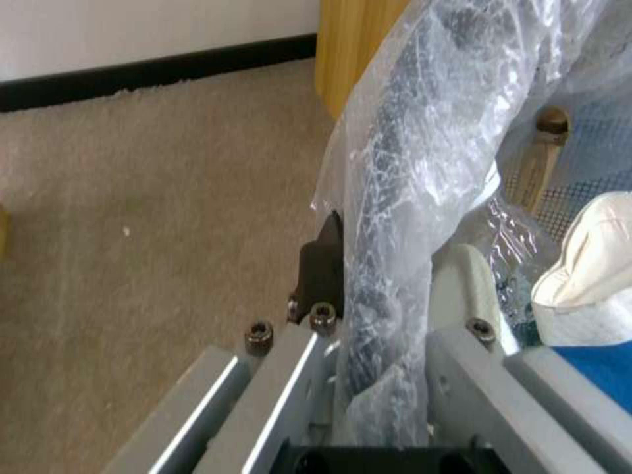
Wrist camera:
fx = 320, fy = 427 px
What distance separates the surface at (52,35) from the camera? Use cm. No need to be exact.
63 cm.
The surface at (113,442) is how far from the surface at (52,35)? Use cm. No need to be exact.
61 cm.
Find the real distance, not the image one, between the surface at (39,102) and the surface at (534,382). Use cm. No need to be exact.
89 cm.
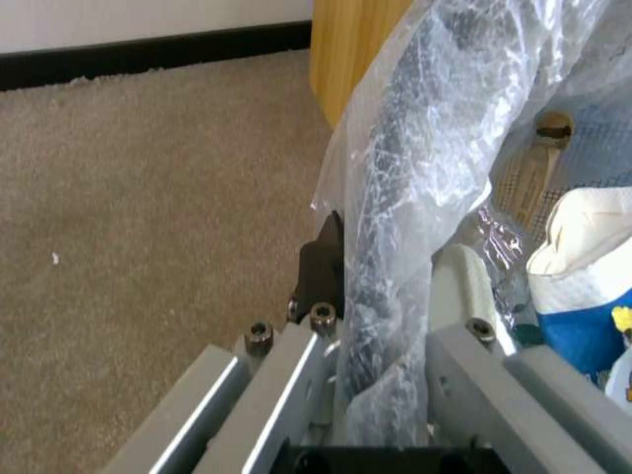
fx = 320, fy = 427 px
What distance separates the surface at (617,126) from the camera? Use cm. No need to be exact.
16 cm.
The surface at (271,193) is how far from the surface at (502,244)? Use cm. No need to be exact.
40 cm.
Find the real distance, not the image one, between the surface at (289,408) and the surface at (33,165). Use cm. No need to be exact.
61 cm.
